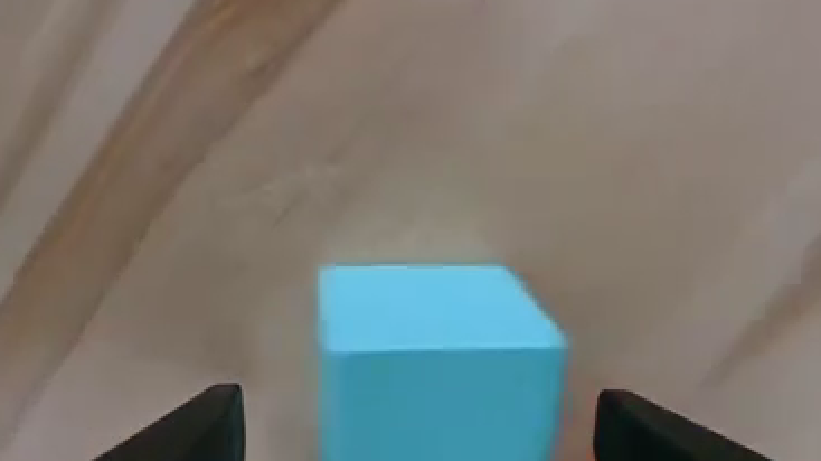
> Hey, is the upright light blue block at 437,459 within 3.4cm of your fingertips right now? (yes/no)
Yes.
